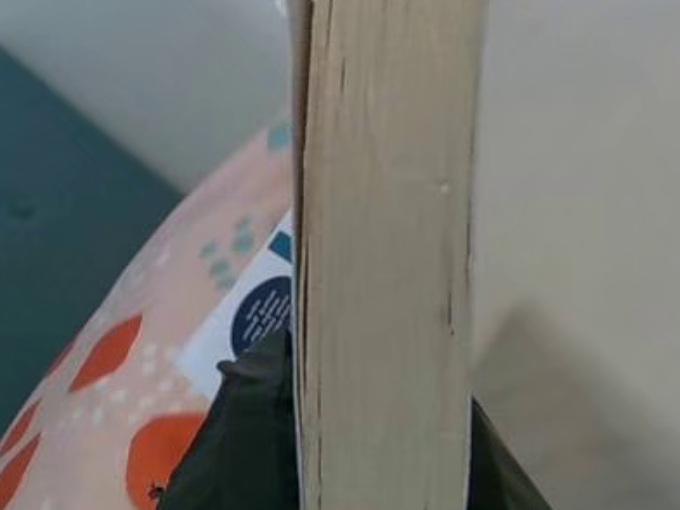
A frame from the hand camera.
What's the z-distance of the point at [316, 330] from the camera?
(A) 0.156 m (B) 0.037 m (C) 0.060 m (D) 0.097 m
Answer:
C
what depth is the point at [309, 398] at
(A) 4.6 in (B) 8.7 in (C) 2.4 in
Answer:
C
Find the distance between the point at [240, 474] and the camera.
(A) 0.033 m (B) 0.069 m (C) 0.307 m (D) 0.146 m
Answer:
B
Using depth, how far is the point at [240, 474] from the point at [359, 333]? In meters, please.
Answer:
0.021 m.
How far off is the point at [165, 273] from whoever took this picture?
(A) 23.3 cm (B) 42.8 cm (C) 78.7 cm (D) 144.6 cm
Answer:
B
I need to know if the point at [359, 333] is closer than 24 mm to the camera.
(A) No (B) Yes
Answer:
A
